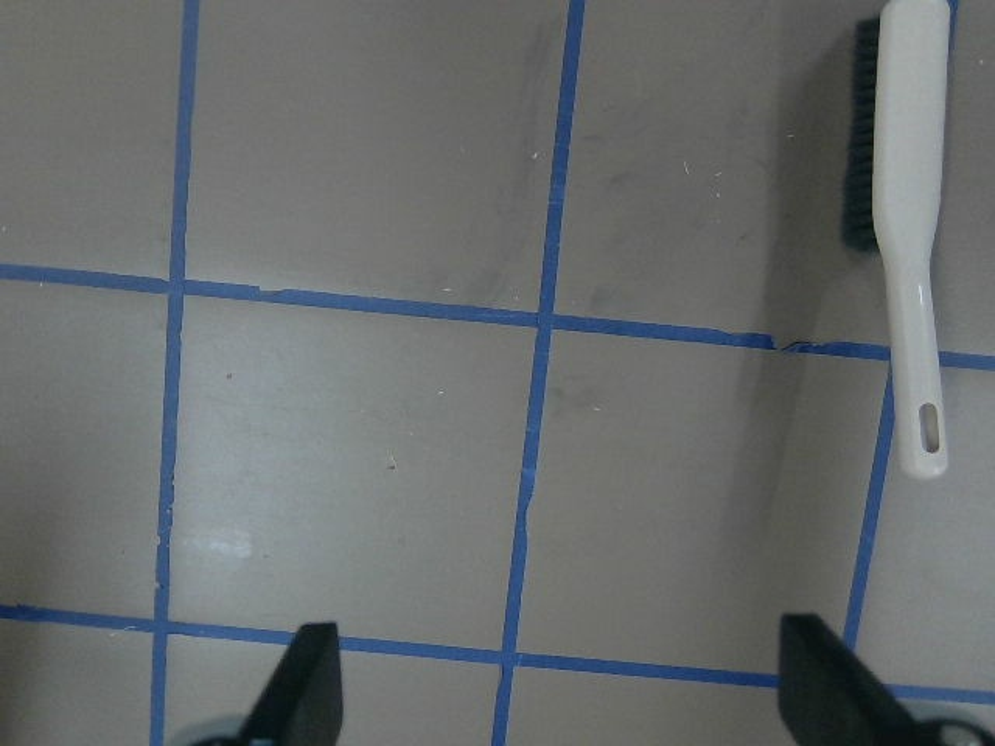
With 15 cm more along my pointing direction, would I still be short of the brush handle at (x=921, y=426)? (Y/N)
Y
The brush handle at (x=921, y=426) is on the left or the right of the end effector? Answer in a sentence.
The lateral correction needed for the brush handle at (x=921, y=426) is to the right.
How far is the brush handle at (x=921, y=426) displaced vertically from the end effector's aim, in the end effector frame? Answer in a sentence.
Measured in the wrist cam image, the brush handle at (x=921, y=426)'s vertical distance from the end effector's aim line is 0.4 cm up.
